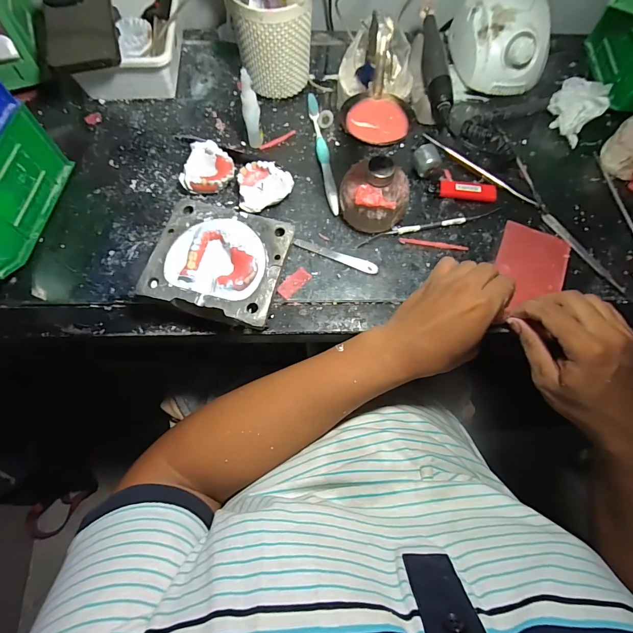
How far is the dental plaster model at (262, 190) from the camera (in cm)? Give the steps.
Edges: (237, 181), (294, 181)
Real size ≈ 6.8 cm
Apparent size = 294 - 237 = 57 px
Focal length ≈ 350 px
Depth = focal length · real size / apparent size = 350 · 6.8 / 57 = 41.8 cm
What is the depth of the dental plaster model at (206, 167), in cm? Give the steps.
Edges: (179, 174), (234, 174)
Real size ≈ 6.6 cm
Apparent size = 234 - 179 = 55 px
Depth = focal length · real size / apparent size = 350 · 6.6 / 55 = 42.0 cm
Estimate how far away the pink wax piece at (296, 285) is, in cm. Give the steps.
Edges: (280, 296), (306, 270)
Real size ≈ 4.0 cm
Apparent size = √((306 - 280)² + (296 - 270)²) = 37 px
Depth = focal length · real size / apparent size = 350 · 4.0 / 37 = 37.8 cm
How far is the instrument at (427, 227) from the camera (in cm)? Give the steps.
Edges: (365, 240), (498, 210)
Real size ≈ 16.1 cm
Apparent size = √((498 - 365)² + (240 - 210)²) = 136 px
Depth = focal length · real size / apparent size = 350 · 16.1 / 136 = 41.4 cm
